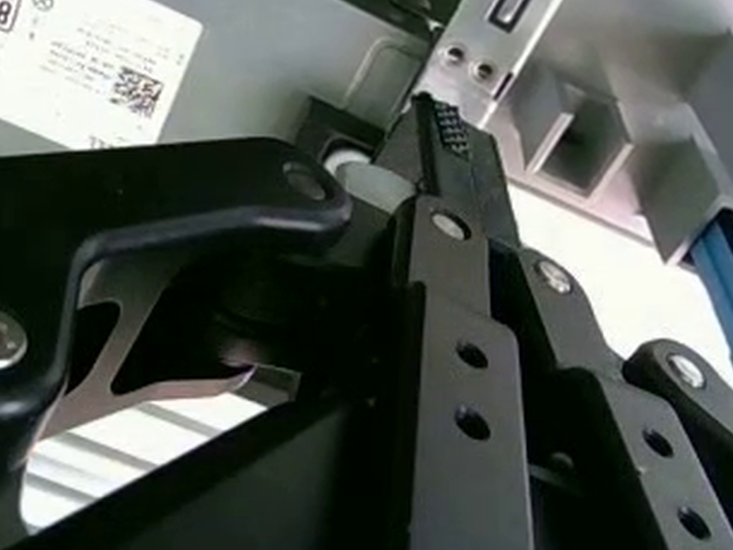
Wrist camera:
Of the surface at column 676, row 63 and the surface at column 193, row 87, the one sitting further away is the surface at column 676, row 63.
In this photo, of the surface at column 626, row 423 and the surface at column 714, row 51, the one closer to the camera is the surface at column 626, row 423.
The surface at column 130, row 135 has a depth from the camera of 8.6 inches.
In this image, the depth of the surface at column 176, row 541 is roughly 2.7 inches.
